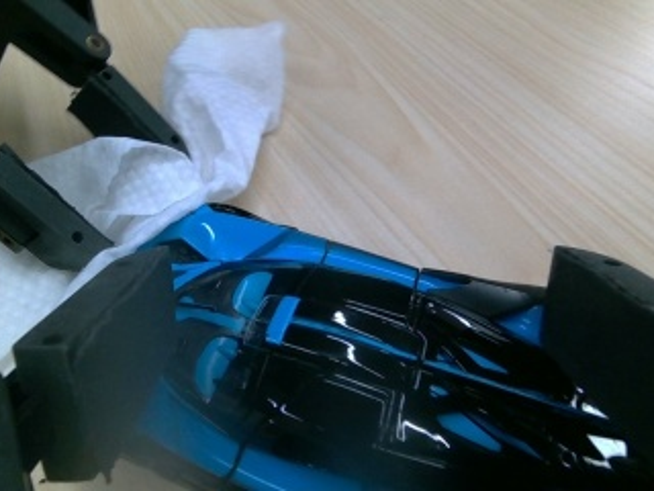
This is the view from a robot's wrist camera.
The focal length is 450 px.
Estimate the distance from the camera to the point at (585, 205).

15.8 cm

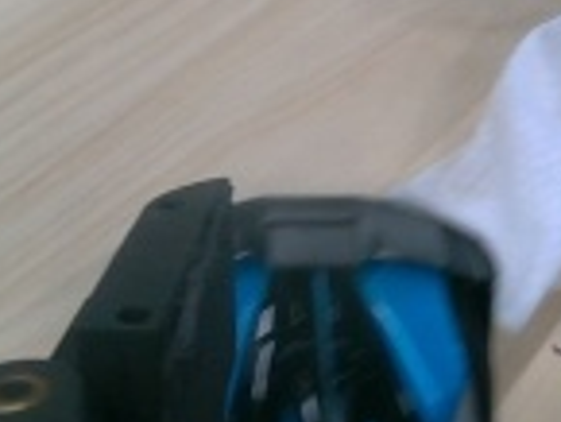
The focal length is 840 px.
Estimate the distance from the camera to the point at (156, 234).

9.0 cm

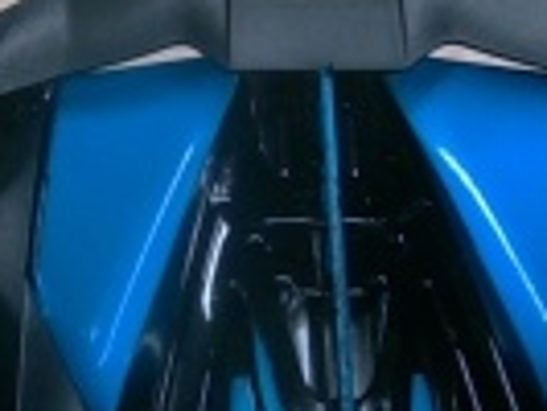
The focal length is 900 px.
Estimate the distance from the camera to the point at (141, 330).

7.1 cm

